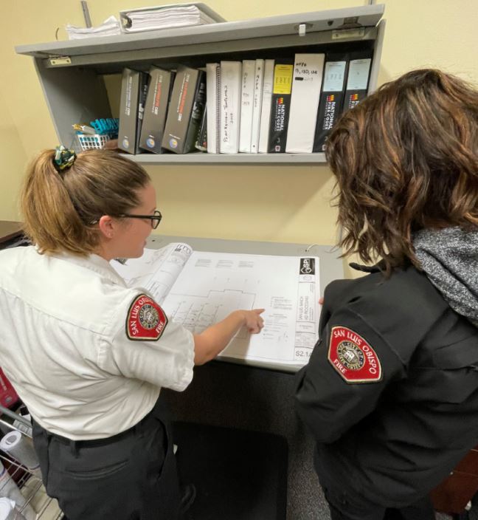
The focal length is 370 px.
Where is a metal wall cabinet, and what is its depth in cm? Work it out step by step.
Pixel: (195, 49)
Endpoints: (42, 84), (381, 34)
Apparent span = √((381 − 42)² + (84 − 34)²) = 343 px
Physical span ≈ 96.7 cm
Depth = focal length × physical span ÷ apparent span = 370 × 96.7 ÷ 343 = 104.3 cm
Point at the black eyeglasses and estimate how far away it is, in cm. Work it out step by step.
Pixel: (128, 216)
Endpoints: (90, 222), (161, 217)
Apparent span = √((161 − 90)² + (222 − 217)²) = 71 px
Physical span ≈ 16.0 cm
Depth = focal length × physical span ÷ apparent span = 370 × 16.0 ÷ 71 = 83.4 cm
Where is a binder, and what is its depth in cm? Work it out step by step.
Pixel: (305, 102)
Endpoints: (298, 152), (310, 54)
Apparent span = √((310 − 298)² + (152 − 54)²) = 99 px
Physical span ≈ 27.0 cm
Depth = focal length × physical span ÷ apparent span = 370 × 27.0 ÷ 99 = 100.9 cm
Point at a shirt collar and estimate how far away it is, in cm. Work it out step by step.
Pixel: (94, 266)
Endpoints: (52, 255), (125, 284)
Apparent span = √((125 − 52)² + (284 − 255)²) = 79 px
Physical span ≈ 15.8 cm
Depth = focal length × physical span ÷ apparent span = 370 × 15.8 ÷ 79 = 74.0 cm
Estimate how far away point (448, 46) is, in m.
1.067
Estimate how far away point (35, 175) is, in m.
0.700
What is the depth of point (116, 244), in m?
0.794
